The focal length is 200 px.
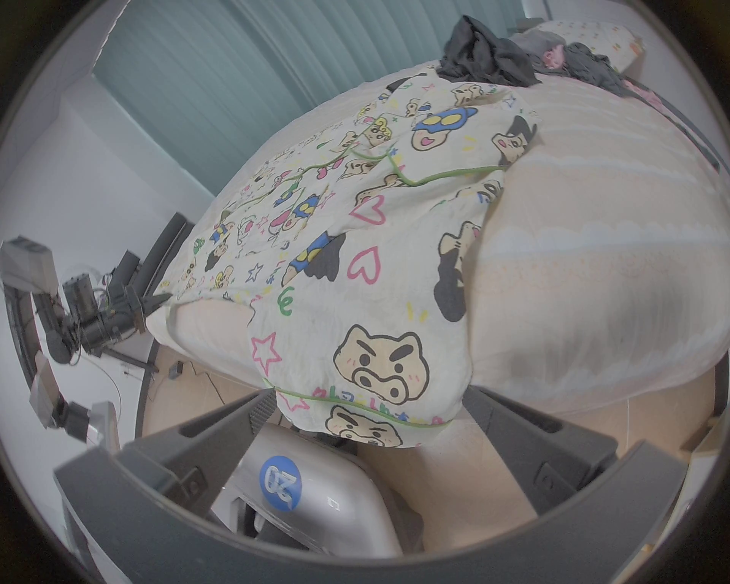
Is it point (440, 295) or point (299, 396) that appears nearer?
point (440, 295)

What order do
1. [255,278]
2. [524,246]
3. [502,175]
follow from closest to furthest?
1. [524,246]
2. [502,175]
3. [255,278]

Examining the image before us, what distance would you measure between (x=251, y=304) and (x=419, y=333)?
126mm

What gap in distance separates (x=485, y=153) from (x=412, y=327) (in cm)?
12.5

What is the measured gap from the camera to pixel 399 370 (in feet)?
0.299

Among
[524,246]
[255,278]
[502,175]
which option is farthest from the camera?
[255,278]

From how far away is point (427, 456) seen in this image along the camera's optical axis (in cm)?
36.6

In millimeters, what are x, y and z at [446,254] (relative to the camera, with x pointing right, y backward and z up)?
(39, -88, 18)

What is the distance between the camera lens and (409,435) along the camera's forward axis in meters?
0.100

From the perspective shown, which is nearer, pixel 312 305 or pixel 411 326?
pixel 411 326

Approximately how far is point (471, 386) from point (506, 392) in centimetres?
1.7

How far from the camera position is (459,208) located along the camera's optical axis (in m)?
0.095

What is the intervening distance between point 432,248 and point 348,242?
0.052 m

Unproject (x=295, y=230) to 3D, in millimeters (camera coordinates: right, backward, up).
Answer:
(-64, -173, 57)

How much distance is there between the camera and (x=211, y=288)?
8.54 inches

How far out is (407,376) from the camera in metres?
0.090

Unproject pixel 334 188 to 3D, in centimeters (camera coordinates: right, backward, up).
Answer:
(-2.8, -17.5, 10.1)

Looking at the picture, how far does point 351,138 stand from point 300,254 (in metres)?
0.237

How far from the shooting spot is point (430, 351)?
0.086 metres

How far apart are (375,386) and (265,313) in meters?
0.092

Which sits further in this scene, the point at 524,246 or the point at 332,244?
the point at 332,244

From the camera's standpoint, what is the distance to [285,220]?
19.5 cm

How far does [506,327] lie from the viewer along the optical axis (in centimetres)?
7.5
